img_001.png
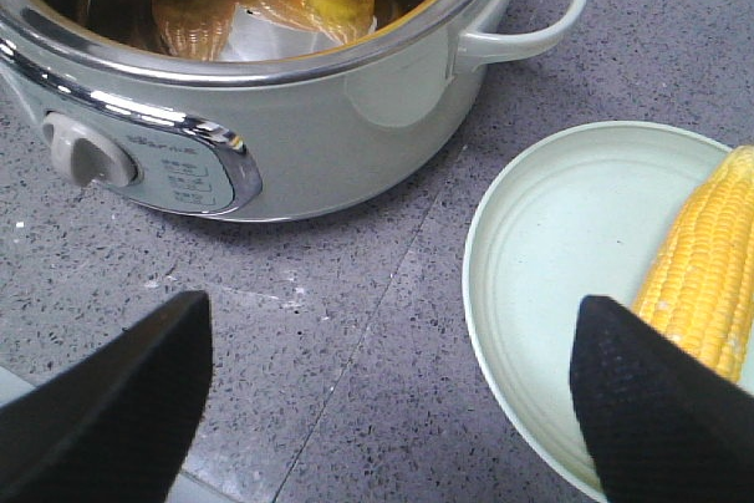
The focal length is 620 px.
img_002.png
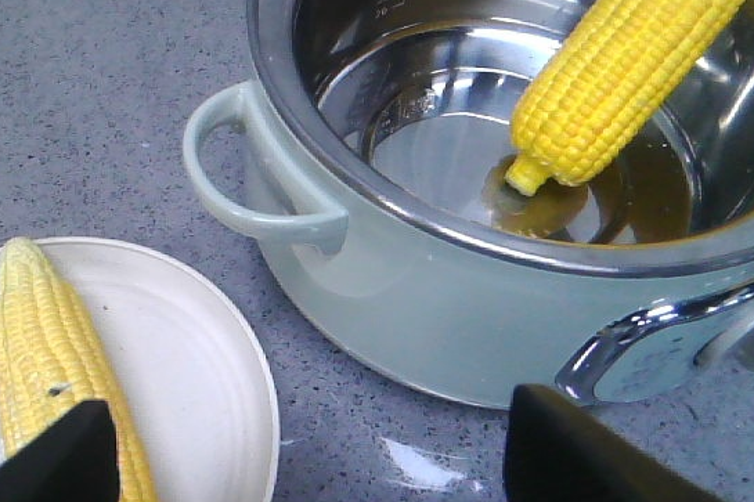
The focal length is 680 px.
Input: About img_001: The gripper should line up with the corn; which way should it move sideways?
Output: right
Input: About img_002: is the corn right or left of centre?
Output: right
